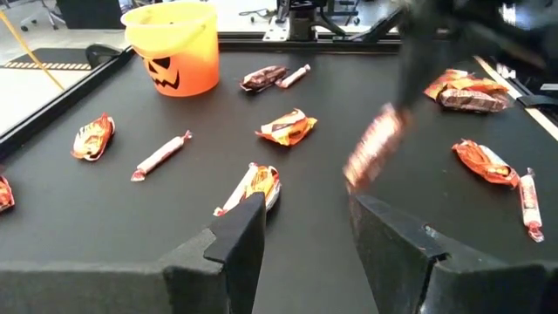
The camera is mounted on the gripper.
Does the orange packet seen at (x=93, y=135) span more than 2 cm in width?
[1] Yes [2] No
[1] Yes
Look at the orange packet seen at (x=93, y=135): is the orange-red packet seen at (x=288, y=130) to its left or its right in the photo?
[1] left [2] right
[2] right
